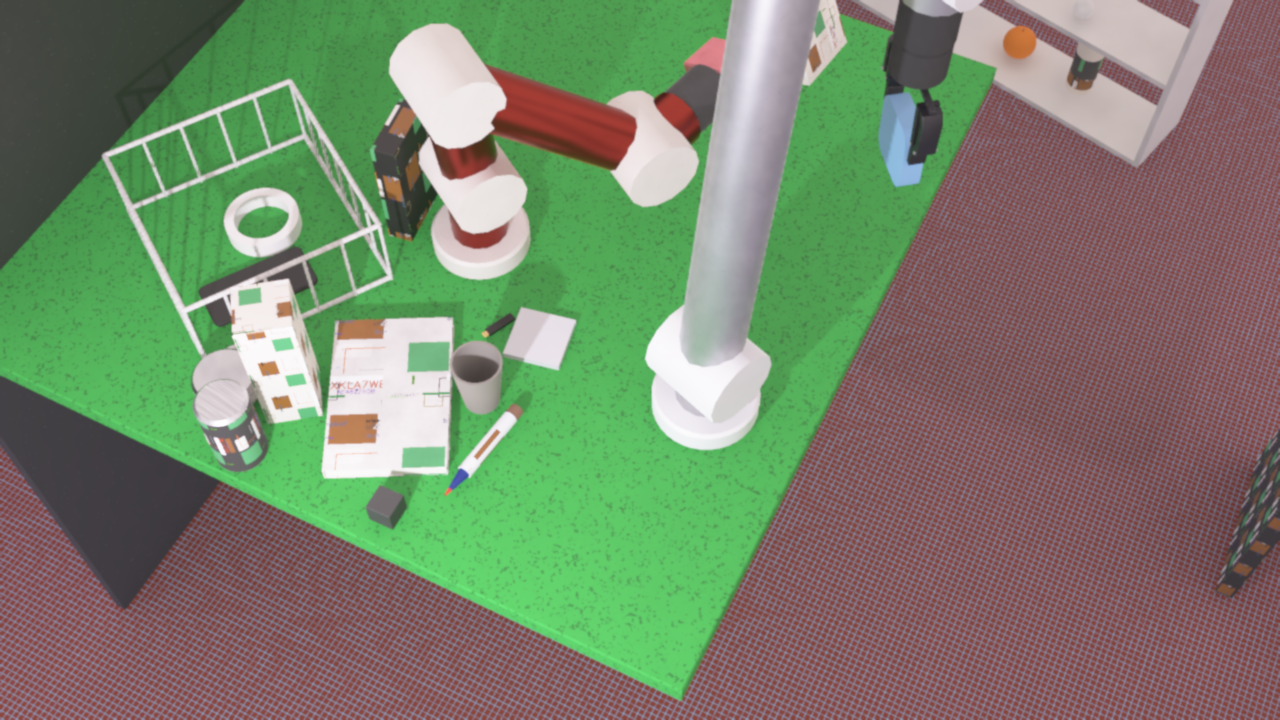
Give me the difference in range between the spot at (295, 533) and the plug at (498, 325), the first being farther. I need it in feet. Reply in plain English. From the viewpoint, the spot at (295, 533) is farther than the plug at (498, 325) by approximately 2.7 ft.
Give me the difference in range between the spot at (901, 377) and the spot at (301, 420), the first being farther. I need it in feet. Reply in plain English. From the viewpoint, the spot at (901, 377) is farther than the spot at (301, 420) by approximately 3.5 ft.
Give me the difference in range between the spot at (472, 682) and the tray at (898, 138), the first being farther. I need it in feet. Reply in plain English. From the viewpoint, the spot at (472, 682) is farther than the tray at (898, 138) by approximately 2.7 ft.
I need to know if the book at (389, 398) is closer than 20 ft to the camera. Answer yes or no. Yes.
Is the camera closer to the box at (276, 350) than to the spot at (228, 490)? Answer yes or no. Yes.
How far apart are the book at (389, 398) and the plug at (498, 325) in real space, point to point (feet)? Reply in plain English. The real-world distance between the book at (389, 398) and the plug at (498, 325) is approximately 0.6 ft.
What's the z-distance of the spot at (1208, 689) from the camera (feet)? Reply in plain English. The image puts the spot at (1208, 689) at a depth of 8.6 ft.
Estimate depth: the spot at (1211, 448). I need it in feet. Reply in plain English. From the viewpoint of this photo, the spot at (1211, 448) is 9.5 ft away.
